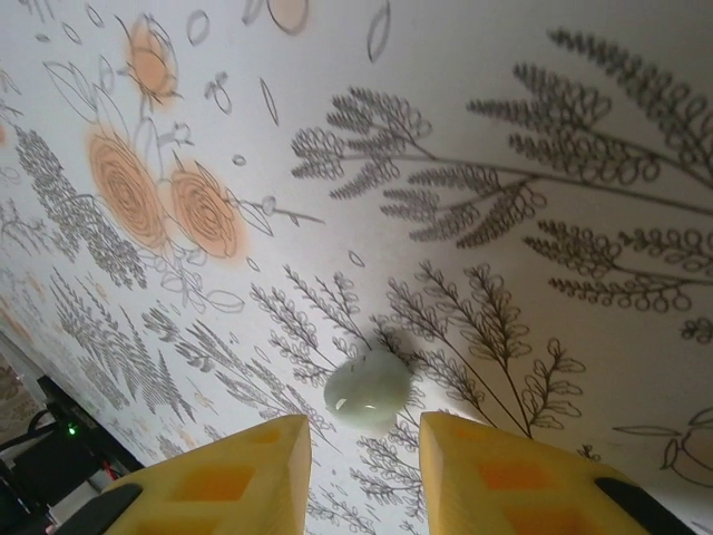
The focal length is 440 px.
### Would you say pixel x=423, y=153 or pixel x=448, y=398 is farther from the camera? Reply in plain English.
Of the two, pixel x=423, y=153 and pixel x=448, y=398, the farther is pixel x=448, y=398.

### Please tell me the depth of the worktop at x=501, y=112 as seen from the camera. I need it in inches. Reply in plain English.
The worktop at x=501, y=112 lies at roughly 2.4 inches from the camera.

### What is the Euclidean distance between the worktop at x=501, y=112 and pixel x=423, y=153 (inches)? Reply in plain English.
The straight-line distance between the worktop at x=501, y=112 and pixel x=423, y=153 is 0.6 inches.

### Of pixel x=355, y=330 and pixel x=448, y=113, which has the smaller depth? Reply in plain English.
Of pixel x=355, y=330 and pixel x=448, y=113, the one in front from the camera's view is pixel x=448, y=113.

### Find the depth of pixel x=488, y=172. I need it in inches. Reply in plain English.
From where the picture was taken, pixel x=488, y=172 is about 2.6 inches away.

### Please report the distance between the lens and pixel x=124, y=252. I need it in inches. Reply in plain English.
From the viewpoint of this photo, pixel x=124, y=252 is 6.7 inches away.

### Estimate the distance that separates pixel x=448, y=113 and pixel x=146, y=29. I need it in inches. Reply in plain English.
A string stretched from pixel x=448, y=113 to pixel x=146, y=29 would measure 3.0 inches.

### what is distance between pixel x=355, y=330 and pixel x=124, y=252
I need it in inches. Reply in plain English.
Pixel x=124, y=252 lies at a distance from pixel x=355, y=330 of about 4.5 inches.

